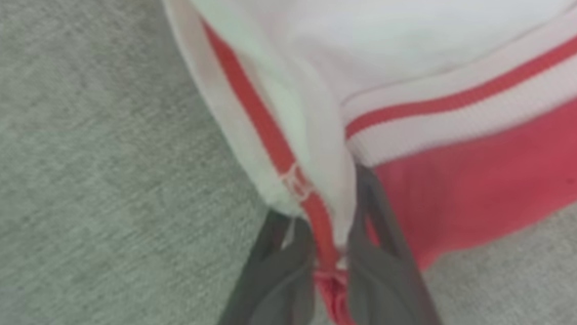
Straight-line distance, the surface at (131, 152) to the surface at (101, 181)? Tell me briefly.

Approximately 0.009 meters.

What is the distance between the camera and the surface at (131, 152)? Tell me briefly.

It's roughly 0.108 meters from the lens.

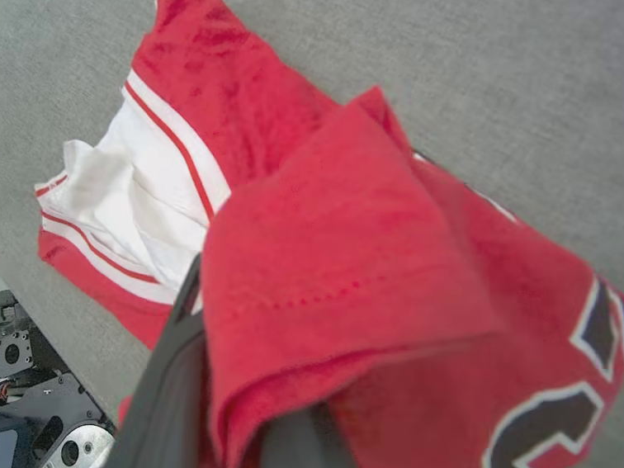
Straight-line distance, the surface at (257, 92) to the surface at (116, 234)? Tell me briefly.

Approximately 0.104 meters.

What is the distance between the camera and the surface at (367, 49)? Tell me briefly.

It's roughly 0.202 meters from the lens.

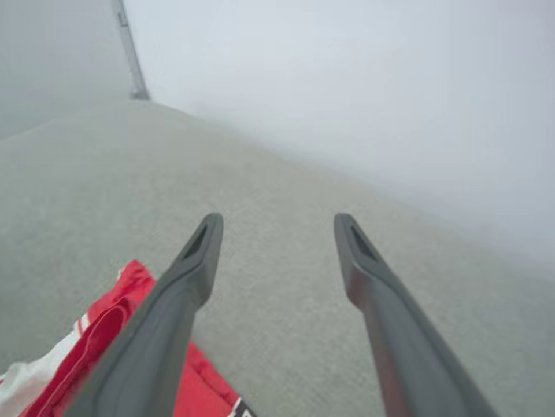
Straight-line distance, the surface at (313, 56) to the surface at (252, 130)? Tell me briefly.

Approximately 0.265 meters.

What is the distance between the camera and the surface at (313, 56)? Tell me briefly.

It's roughly 0.532 meters from the lens.

